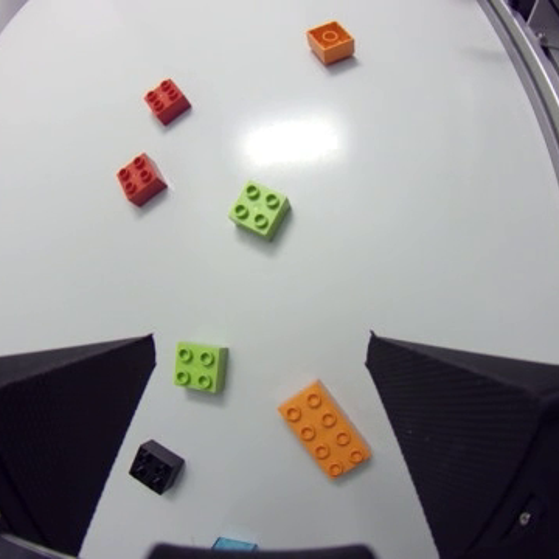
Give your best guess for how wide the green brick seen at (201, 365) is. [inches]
1.4 in
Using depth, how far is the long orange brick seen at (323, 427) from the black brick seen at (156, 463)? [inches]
5.0 in
